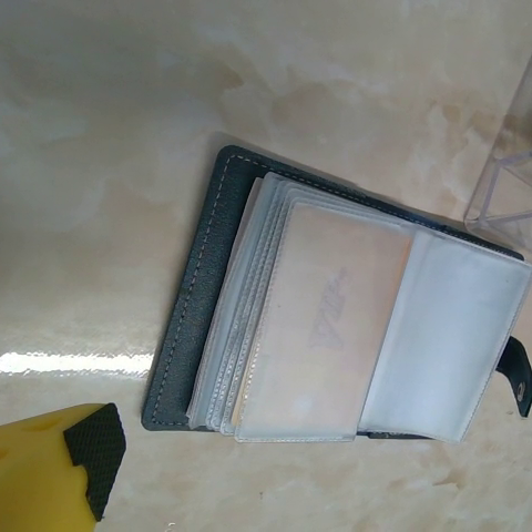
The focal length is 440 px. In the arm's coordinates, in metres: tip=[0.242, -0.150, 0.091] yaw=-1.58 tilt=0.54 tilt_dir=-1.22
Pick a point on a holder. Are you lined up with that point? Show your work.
Holder: at (191, 320)
Spot straight below the gripper: (237, 321)
Gap right in the picture ≈ -0.014 m
Gap up in the picture ≈ -0.001 m
Picture right, in the arm's axes = (cos(yaw), sin(yaw)) = (cos(-1.58), sin(-1.58)) = (-0.009, -1.000)
Picture up, in the arm's axes = (-sin(yaw), cos(yaw)) = (1.000, -0.009)
Move = gap right × picture right + gap up × picture up = -0.014 × (-0.009, -1.000) + (-0.001) × (1.000, -0.009) = (-0.001, 0.014) m
Goal = tip + move = (0.242, -0.150) + (-0.001, 0.014) = (0.241, -0.136) m
Distance to move = √((-0.001)² + 0.014²) = 0.014 m
Lined up (within 0.02 m)? 0.014 < 0.02, so yes
